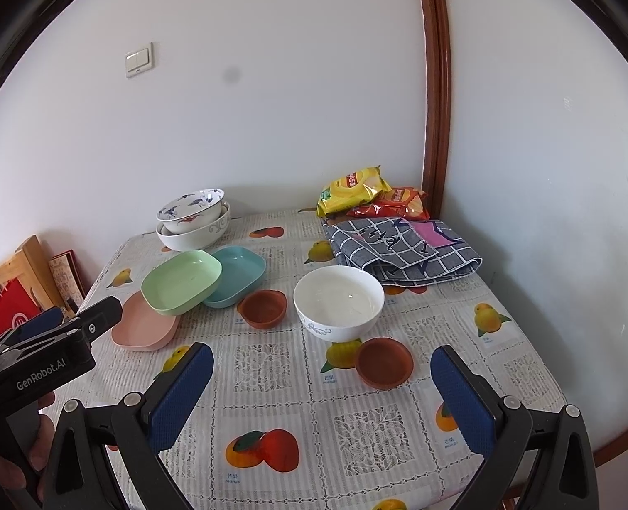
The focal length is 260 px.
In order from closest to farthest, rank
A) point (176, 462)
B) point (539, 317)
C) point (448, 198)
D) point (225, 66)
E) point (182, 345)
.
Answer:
point (176, 462)
point (182, 345)
point (539, 317)
point (225, 66)
point (448, 198)

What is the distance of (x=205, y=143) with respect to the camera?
0.602 metres

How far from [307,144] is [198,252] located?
0.408 metres

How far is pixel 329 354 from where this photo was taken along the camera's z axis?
1.077ft

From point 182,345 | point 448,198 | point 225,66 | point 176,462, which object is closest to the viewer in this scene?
point 176,462

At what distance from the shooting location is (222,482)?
0.592 ft

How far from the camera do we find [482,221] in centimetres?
55.6

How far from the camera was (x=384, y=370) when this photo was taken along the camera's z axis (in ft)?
0.911

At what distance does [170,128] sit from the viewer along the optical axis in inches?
22.04

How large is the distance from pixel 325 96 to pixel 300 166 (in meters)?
0.211

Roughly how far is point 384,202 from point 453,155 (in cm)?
28.5

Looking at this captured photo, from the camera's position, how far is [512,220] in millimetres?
448

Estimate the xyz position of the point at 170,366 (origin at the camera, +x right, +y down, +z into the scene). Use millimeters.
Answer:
(-217, 162, 313)

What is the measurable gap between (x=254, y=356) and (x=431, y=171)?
2.297ft

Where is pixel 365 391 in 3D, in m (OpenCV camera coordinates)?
(0.062, 0.166, 0.276)

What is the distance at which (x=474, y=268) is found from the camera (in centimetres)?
40.9

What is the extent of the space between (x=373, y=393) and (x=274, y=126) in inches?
25.17

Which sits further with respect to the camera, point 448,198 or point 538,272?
point 448,198

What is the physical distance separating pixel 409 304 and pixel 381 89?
1.908ft

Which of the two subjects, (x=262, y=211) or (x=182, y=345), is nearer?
(x=182, y=345)

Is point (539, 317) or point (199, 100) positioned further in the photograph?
point (199, 100)

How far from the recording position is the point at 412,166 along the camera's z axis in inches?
28.52

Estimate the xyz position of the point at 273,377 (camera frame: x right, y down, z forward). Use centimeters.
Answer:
(-5.3, 15.7, 30.0)
